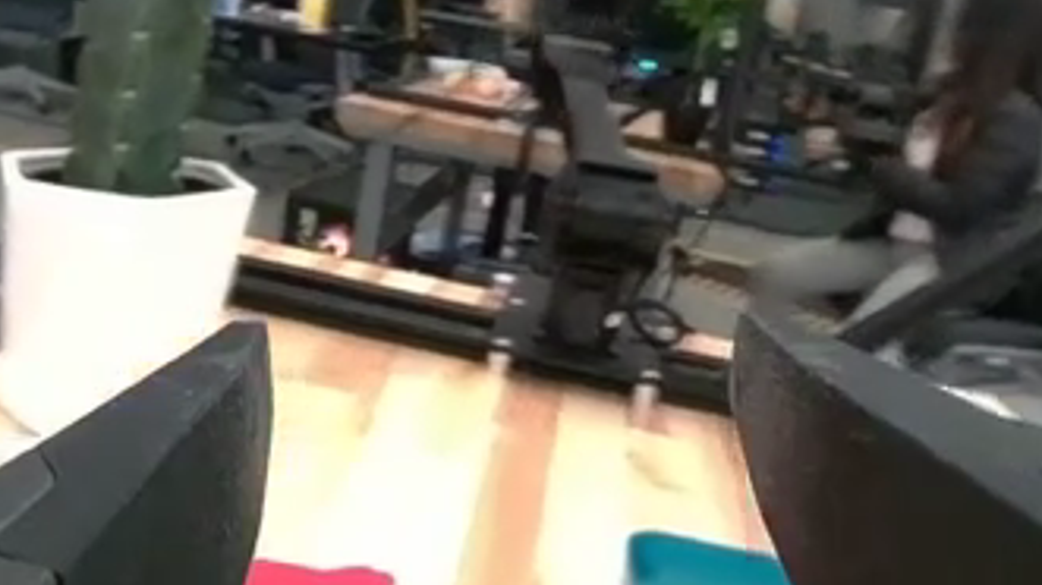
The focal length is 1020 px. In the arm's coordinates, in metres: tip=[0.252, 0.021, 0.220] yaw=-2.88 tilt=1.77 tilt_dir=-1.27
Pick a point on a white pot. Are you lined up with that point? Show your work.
White pot: at (118, 262)
Going straight down, the gripper lands: below the picture
Error right in the picture ≈ -0.141 m
Error up in the picture ≈ 0.413 m
Picture right, in the arm's axes = (cos(yaw), sin(yaw)) = (cos(-2.88), sin(-2.88)) = (-0.966, -0.259)
Picture up, in the arm's axes = (-sin(yaw), cos(yaw)) = (0.259, -0.966)
Move = error right · picture right + error up · picture up = -0.141 · (-0.966, -0.259) + 0.413 · (0.259, -0.966) = (0.243, -0.362) m
Goal = tip + move = (0.252, 0.021) + (0.243, -0.362) = (0.495, -0.341) m
Distance to move = √(0.243² + (-0.362)²) = 0.436 m
Lined up (within 0.02 m)? 0.436 ≥ 0.02, so no
